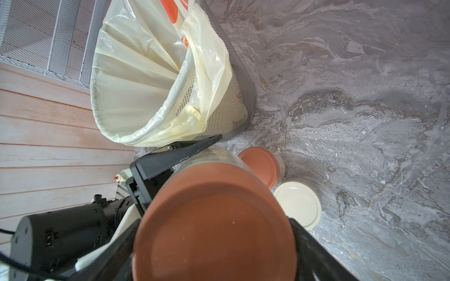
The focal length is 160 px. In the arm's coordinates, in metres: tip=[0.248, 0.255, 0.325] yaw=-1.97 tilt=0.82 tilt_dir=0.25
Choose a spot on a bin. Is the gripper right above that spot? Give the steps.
Bin: at (241, 114)
Spot straight below the gripper: (217, 228)
Error right in the image: about -0.096 m (measured parallel to the ground, though from here the point appears right of the landing spot)
Error up in the image: about 0.150 m
Image right, in the arm's axes = (cos(yaw), sin(yaw)) = (cos(-1.97), sin(-1.97)) = (-0.389, -0.921)
Image up, in the arm's axes = (-sin(yaw), cos(yaw)) = (0.921, -0.389)
Move = error right * image right + error up * image up = -0.096 * (-0.389, -0.921) + 0.150 * (0.921, -0.389) = (0.175, 0.030) m
Goal = tip + move = (0.248, 0.255) + (0.175, 0.030) = (0.423, 0.285) m
Length of the move = sqrt(0.175^2 + 0.030^2) = 0.178 m
Lined up (within 0.02 m)? 0.178 >= 0.02, so no
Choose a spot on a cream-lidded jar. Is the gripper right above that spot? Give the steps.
Cream-lidded jar: at (297, 203)
Spot straight below the gripper: (217, 228)
Error right in the image: about 0.018 m
Error up in the image: about -0.026 m (measured parallel to the ground, though from here the point appears above the landing spot)
Image right, in the arm's axes = (cos(yaw), sin(yaw)) = (cos(-1.97), sin(-1.97)) = (-0.389, -0.921)
Image up, in the arm's axes = (-sin(yaw), cos(yaw)) = (0.921, -0.389)
Move = error right * image right + error up * image up = 0.018 * (-0.389, -0.921) + (-0.026) * (0.921, -0.389) = (-0.031, -0.006) m
Goal = tip + move = (0.248, 0.255) + (-0.031, -0.006) = (0.217, 0.249) m
Length of the move = sqrt((-0.031)^2 + (-0.006)^2) = 0.032 m
Lined up (within 0.02 m)? 0.032 >= 0.02, so no
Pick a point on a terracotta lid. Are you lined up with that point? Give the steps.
Terracotta lid: at (214, 223)
Spot straight below the gripper: (217, 228)
Error right in the image: about 0.013 m
Error up in the image: about 0.011 m
Image right, in the arm's axes = (cos(yaw), sin(yaw)) = (cos(-1.97), sin(-1.97)) = (-0.389, -0.921)
Image up, in the arm's axes = (-sin(yaw), cos(yaw)) = (0.921, -0.389)
Move = error right * image right + error up * image up = 0.013 * (-0.389, -0.921) + 0.011 * (0.921, -0.389) = (0.005, -0.016) m
Goal = tip + move = (0.248, 0.255) + (0.005, -0.016) = (0.253, 0.239) m
Length of the move = sqrt(0.005^2 + (-0.016)^2) = 0.017 m
Lined up (within 0.02 m)? 0.017 < 0.02, so yes
